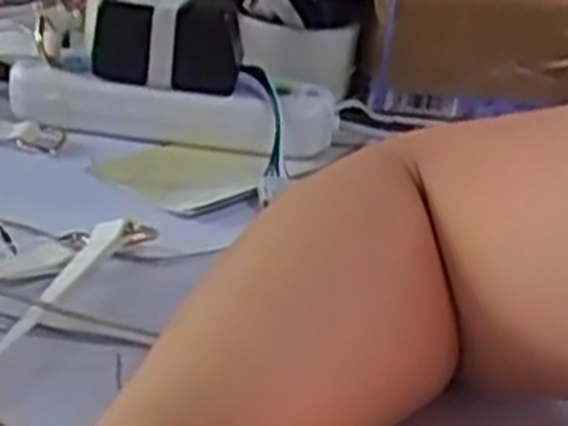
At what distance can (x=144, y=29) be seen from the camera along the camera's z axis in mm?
533

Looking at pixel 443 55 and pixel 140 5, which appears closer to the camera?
pixel 140 5

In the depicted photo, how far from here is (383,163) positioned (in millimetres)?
372

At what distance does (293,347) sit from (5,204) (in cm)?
22.3

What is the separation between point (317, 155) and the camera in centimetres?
56.9

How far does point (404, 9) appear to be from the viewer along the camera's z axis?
0.62 metres

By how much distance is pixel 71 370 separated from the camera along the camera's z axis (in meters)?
0.38

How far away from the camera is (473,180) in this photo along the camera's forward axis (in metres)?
0.36

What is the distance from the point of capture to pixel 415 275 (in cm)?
34.4

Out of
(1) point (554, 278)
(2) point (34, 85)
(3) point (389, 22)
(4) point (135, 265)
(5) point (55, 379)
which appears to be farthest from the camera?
(3) point (389, 22)

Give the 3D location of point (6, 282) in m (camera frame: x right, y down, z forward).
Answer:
(-0.106, 0.027, 0.410)

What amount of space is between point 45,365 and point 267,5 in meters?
0.30

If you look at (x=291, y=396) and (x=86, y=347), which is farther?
(x=86, y=347)

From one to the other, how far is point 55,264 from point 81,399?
7.3cm

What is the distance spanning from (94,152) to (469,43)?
24.1 cm

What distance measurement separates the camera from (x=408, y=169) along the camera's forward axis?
367 millimetres

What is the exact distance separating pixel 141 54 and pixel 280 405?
294mm

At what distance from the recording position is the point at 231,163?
56.0cm

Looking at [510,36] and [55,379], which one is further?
[510,36]

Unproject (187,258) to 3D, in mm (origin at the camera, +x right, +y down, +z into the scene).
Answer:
(-42, 20, 463)

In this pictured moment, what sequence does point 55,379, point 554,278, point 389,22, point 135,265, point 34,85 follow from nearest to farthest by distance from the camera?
point 554,278 → point 55,379 → point 135,265 → point 34,85 → point 389,22

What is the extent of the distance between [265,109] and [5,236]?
168 millimetres

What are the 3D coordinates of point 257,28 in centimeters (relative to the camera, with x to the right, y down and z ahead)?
(-1.5, -11.0, 62.0)
